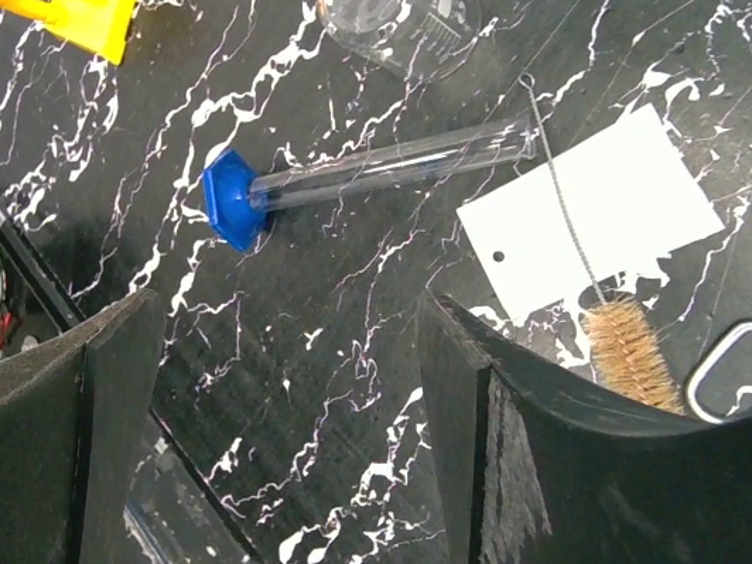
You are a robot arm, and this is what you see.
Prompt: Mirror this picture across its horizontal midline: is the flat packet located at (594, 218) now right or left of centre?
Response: Right.

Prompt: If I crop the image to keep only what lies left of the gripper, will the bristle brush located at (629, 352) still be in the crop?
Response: No.

